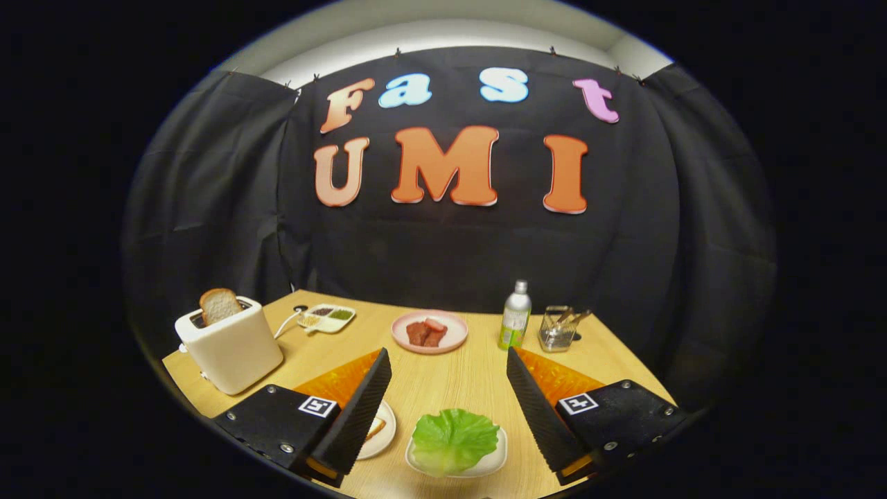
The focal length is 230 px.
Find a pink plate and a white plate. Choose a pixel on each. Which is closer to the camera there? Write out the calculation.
Pink plate: pixel (457, 328), depth ≈ 60.1 cm
White plate: pixel (386, 411), depth ≈ 26.7 cm
Comparison: 26.7 < 60.1
Closer: white plate
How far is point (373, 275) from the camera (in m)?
0.900
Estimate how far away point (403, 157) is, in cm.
75.3
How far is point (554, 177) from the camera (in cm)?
67.5
